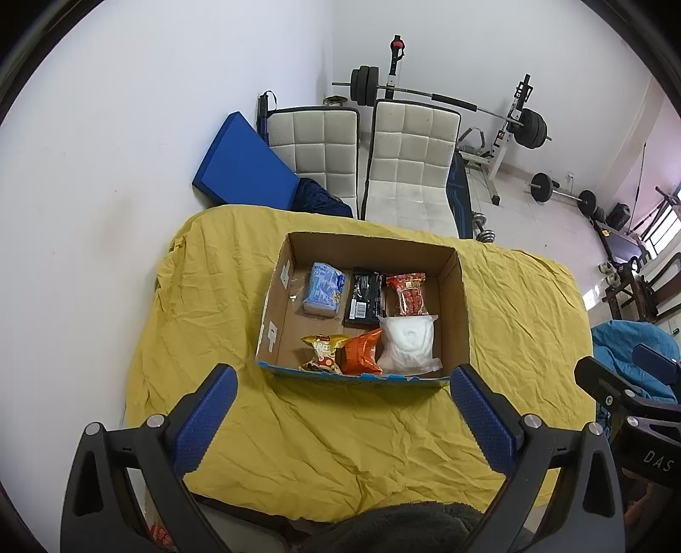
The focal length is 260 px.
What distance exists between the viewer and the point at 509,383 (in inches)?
17.37

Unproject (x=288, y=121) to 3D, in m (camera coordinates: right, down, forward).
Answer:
(-0.208, -0.649, 0.847)

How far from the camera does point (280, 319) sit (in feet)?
1.58

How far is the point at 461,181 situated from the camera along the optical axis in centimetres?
157.9

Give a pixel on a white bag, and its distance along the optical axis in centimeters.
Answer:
(409, 342), 42.3 centimeters

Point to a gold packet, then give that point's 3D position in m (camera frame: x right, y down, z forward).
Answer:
(321, 351), at (-0.034, 0.103, 0.421)

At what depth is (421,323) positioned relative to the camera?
439mm

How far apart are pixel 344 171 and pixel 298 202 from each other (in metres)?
0.24

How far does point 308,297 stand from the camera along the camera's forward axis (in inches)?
18.90

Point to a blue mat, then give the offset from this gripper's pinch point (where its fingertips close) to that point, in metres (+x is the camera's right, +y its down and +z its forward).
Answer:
[241, 171], offset (-0.312, -0.401, 0.581)

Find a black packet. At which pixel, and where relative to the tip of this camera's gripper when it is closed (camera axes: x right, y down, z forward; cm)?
(363,296), offset (4.2, -1.9, 38.1)

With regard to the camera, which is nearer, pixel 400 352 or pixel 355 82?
pixel 400 352

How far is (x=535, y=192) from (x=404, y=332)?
7.895ft

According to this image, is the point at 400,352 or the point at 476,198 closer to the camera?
the point at 400,352

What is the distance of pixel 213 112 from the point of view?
1.867ft

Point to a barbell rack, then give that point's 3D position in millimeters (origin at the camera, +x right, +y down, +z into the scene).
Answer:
[508, 124], at (1272, -1252, 1394)

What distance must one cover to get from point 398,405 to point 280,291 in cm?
30.1

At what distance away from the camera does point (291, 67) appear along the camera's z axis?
0.93 metres

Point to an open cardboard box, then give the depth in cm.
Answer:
(462,307), 42.2 cm

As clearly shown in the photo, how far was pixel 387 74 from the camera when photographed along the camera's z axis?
1417mm

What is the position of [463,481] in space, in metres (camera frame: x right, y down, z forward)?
(0.226, 0.360, 0.349)

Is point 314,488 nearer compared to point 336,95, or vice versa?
point 314,488

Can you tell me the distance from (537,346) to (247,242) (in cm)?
73.7
